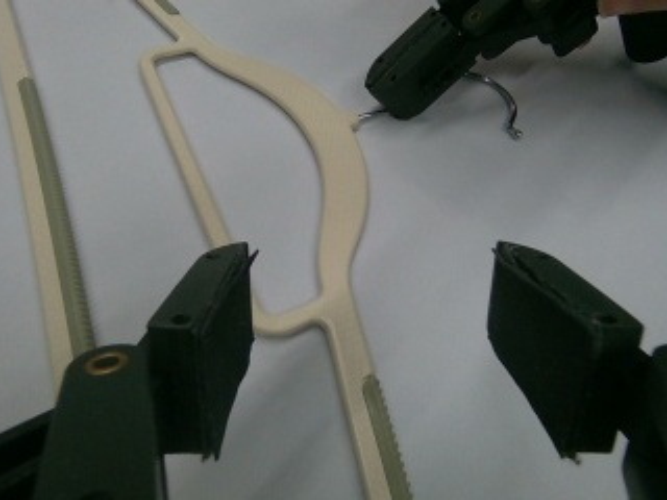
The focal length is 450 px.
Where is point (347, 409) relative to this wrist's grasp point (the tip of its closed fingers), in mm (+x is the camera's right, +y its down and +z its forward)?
(-4, 39, 18)

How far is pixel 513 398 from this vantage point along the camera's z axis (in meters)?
0.136

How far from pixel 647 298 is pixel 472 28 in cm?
11.7

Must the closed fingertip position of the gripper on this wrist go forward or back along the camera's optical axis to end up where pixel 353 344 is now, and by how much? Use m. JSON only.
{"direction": "forward", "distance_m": 0.029}

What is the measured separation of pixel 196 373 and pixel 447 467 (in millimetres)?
88

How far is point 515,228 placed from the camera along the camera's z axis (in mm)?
173

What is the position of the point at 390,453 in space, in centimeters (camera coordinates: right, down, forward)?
(1.6, 5.7, 12.6)

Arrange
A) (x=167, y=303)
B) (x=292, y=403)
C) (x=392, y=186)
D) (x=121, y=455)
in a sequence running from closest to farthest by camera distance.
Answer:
(x=121, y=455)
(x=167, y=303)
(x=292, y=403)
(x=392, y=186)

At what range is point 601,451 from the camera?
0.076 meters

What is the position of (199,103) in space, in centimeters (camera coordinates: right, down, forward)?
(-5.9, -6.5, 19.7)

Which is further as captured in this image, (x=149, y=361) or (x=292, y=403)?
(x=292, y=403)

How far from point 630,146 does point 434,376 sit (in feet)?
0.481

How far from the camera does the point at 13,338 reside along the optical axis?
0.134m

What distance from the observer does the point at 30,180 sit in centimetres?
16.6

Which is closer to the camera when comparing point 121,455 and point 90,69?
point 121,455

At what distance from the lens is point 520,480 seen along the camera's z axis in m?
0.124

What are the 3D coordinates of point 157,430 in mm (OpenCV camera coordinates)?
(-21, 22, 54)

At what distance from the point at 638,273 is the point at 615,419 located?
11.5 cm

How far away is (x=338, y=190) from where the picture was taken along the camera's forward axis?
6.92 inches

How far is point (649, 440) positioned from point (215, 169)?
15.6 centimetres

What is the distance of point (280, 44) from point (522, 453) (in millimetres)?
203

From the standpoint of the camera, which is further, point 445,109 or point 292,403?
point 445,109

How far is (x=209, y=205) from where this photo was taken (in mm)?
167

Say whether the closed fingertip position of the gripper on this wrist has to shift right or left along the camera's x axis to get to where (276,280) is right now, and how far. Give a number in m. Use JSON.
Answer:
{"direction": "left", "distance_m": 0.027}

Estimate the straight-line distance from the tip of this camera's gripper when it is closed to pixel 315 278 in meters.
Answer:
0.043

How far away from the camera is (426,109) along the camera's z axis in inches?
7.81

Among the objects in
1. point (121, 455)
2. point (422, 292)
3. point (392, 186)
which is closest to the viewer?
point (121, 455)
